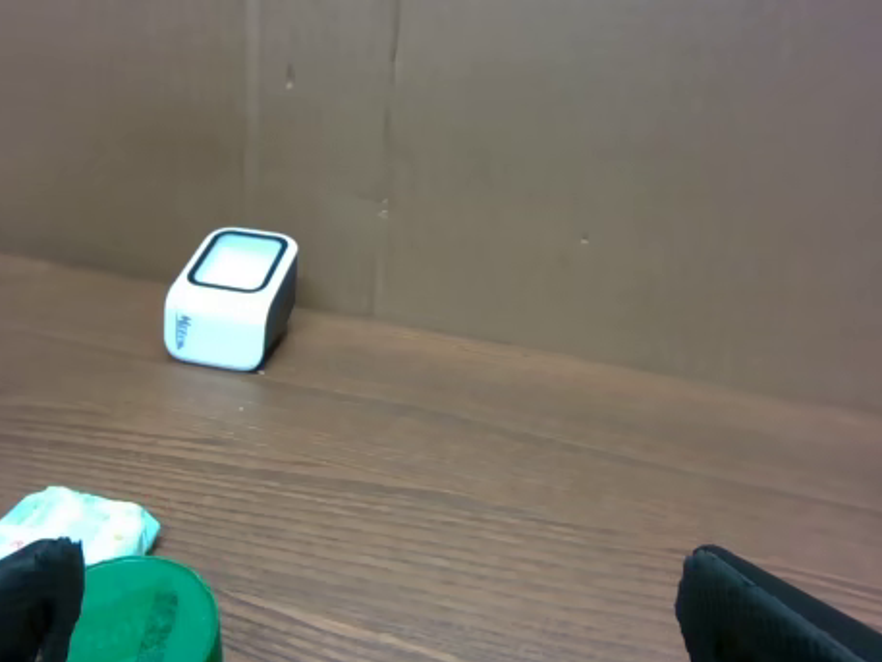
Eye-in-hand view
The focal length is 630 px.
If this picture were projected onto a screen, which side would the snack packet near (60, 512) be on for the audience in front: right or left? Left.
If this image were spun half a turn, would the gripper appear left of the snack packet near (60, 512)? Yes.
